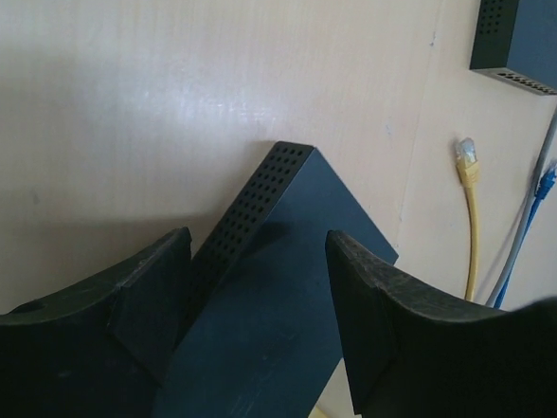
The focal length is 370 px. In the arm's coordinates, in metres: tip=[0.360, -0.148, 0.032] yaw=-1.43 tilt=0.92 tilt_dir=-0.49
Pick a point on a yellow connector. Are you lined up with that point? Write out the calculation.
Yellow connector: at (466, 164)
Where the gripper would land if lowered straight down: (258, 236)
Gap right in the image ≈ 0.209 m
Gap up in the image ≈ 0.012 m
Image right, in the arm's axes = (cos(yaw), sin(yaw)) = (cos(-1.43), sin(-1.43)) = (0.140, -0.990)
Image up, in the arm's axes = (-sin(yaw), cos(yaw)) = (0.990, 0.140)
Move = gap right × image right + gap up × image up = 0.209 × (0.140, -0.990) + 0.012 × (0.990, 0.140) = (0.041, -0.205) m
Goal = tip + move = (0.360, -0.148) + (0.041, -0.205) = (0.401, -0.353) m
Length of the move = √(0.041² + (-0.205)²) = 0.209 m
Lined up (within 0.02 m)? 0.209 ≥ 0.02, so no
